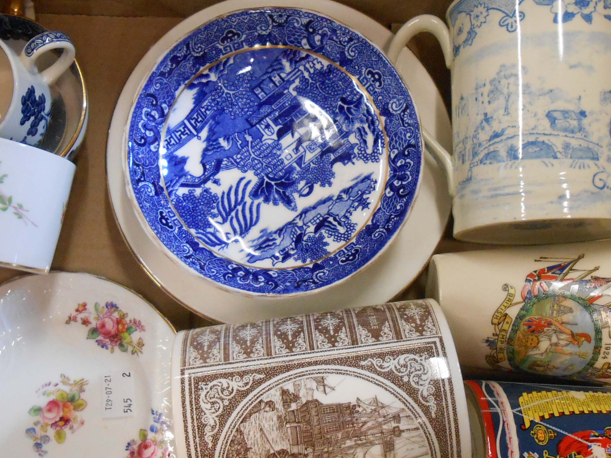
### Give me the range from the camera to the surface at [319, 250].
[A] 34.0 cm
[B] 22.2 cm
A

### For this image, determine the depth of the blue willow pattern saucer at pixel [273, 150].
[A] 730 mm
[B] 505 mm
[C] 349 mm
C

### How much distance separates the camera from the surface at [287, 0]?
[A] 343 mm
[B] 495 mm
A

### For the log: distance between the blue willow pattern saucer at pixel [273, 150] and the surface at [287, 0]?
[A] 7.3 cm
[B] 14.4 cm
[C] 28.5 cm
A

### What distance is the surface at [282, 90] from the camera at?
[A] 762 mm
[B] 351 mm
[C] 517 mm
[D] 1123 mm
B

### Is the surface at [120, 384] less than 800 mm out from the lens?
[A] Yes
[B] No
A

